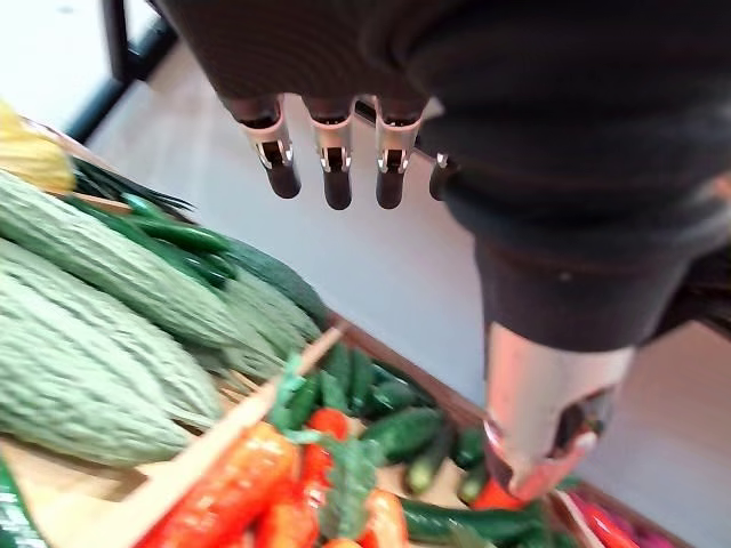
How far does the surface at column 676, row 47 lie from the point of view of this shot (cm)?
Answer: I'd estimate 4.0 cm.
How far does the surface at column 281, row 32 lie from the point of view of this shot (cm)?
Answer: I'd estimate 6.5 cm.
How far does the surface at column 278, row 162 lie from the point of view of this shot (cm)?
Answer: I'd estimate 16.0 cm.
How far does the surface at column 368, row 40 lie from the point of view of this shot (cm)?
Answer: I'd estimate 6.0 cm.
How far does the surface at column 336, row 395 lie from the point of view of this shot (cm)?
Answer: I'd estimate 42.5 cm.
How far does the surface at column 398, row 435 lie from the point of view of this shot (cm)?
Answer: I'd estimate 47.2 cm.
